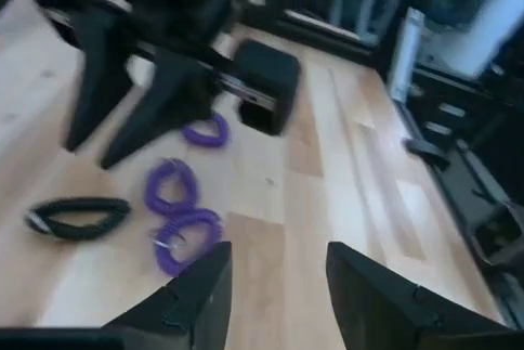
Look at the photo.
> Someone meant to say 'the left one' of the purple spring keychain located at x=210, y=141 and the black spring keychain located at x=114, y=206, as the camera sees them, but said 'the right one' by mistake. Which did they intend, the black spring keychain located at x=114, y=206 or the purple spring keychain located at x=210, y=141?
the black spring keychain
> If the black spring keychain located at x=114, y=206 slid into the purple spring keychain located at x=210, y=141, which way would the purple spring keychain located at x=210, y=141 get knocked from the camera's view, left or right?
right
